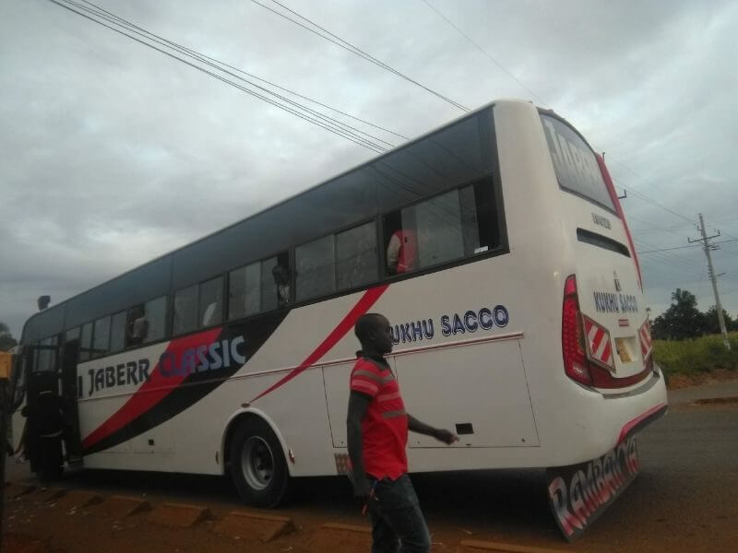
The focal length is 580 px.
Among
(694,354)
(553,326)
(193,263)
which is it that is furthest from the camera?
(694,354)

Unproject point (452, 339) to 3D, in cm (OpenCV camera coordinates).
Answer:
(69, 52, 480)

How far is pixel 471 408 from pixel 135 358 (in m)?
5.89

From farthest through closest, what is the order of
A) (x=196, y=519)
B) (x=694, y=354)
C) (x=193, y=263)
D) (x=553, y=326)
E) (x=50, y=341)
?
(x=694, y=354) → (x=50, y=341) → (x=193, y=263) → (x=196, y=519) → (x=553, y=326)

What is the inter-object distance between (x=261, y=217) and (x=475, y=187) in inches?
123

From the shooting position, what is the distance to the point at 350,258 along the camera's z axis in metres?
5.79

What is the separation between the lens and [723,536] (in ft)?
13.9

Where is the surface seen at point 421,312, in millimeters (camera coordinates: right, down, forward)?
(450, 314, 5027)

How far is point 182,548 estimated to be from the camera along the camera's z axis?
17.4ft

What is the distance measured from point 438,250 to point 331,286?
136 cm

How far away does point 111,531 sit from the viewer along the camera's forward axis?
627cm

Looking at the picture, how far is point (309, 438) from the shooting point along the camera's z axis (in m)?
5.99

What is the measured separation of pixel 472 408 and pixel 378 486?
183 cm

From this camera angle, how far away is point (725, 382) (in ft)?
78.5

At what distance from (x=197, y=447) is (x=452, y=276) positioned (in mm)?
4419

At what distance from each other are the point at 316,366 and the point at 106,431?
17.0 feet

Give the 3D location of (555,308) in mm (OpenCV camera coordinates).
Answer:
(1359, 231, 4238)

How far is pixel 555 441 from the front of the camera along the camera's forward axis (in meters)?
4.14

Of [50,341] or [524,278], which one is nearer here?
[524,278]

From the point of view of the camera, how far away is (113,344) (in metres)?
9.29

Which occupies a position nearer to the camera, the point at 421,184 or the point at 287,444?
the point at 421,184

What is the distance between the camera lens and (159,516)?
6.35 metres

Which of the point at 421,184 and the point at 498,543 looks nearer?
the point at 498,543
